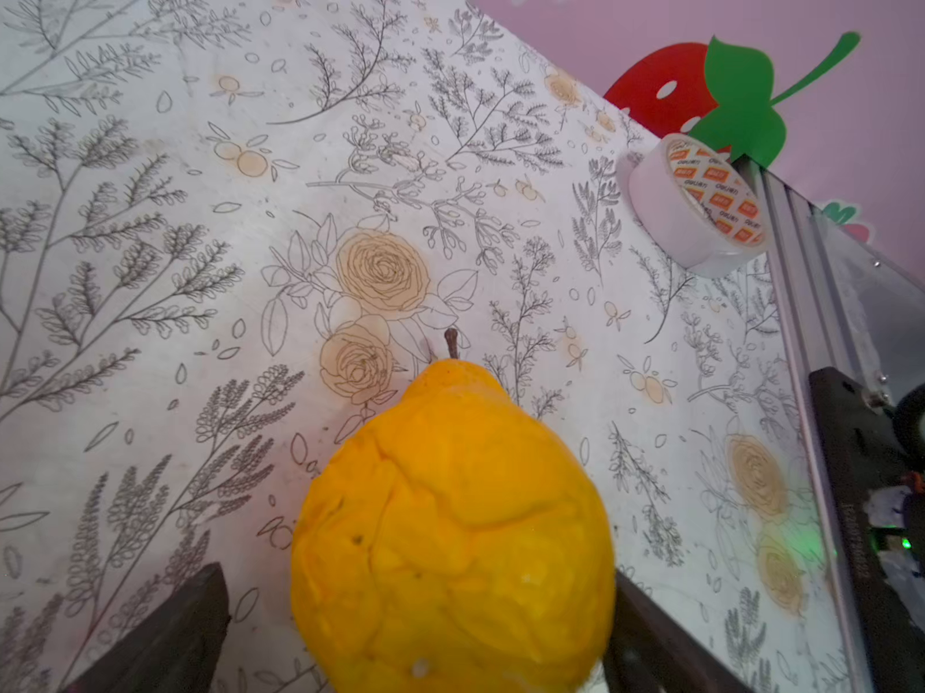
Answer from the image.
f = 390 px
Question: Could you tell me how far to the left or right the orange at x=453, y=585 is from the fingers?
Answer: Right: 0.3in.

